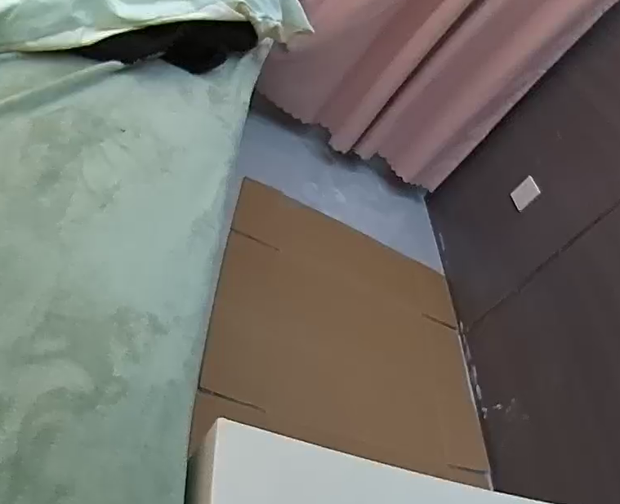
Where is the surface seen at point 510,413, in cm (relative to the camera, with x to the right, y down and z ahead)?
(45.9, 35.6, 104.2)

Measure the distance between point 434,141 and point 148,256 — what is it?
4.657ft

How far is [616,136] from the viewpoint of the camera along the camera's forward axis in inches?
44.12

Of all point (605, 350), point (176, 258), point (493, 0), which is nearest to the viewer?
point (176, 258)

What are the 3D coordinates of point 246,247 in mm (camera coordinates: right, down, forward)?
(-142, -12, 1129)

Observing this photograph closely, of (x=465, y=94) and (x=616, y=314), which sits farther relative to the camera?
(x=465, y=94)

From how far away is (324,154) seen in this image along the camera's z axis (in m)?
1.670

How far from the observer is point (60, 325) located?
26.1 cm

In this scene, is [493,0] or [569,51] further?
[569,51]

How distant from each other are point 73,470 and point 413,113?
1.527m

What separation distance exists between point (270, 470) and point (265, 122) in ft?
4.775

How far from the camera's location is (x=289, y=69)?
1.494m

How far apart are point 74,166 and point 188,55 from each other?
271mm

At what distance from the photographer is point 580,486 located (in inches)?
30.93

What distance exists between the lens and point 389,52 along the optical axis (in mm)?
1432

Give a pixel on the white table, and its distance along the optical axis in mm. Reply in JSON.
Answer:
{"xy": [359, 501], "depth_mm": 275}

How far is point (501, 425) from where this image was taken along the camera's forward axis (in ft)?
3.431

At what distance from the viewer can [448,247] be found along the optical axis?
157.7 centimetres
